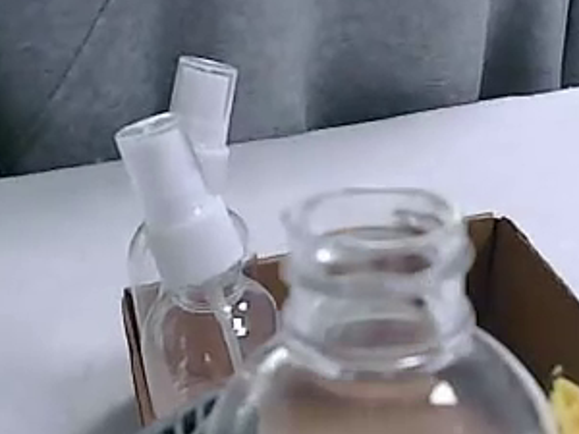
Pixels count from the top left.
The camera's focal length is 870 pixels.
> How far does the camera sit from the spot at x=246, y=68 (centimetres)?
48.6 cm, roughly.
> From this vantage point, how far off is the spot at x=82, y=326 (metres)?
It's about 0.381 m away.
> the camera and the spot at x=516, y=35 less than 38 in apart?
Yes.
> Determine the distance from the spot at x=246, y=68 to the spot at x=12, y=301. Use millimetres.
180 mm or so.
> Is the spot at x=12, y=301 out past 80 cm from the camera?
No.
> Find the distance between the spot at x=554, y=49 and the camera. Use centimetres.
About 56.5 cm.
